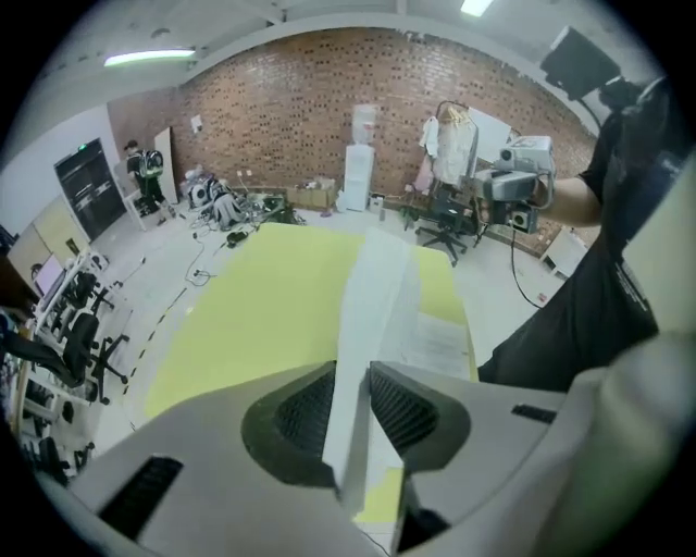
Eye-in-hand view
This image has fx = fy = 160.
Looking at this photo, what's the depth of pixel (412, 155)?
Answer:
Approximately 5.8 feet.
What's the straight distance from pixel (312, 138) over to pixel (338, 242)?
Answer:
It comes to 7.9 feet.
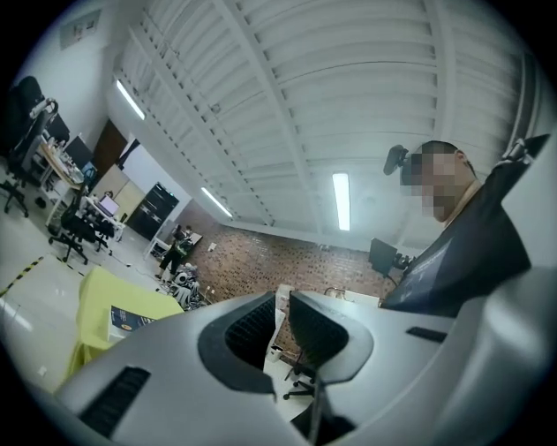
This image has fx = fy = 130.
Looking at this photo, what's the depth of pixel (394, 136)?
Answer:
Approximately 3.5 feet.
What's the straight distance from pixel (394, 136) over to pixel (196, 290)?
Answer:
It comes to 16.6 feet.
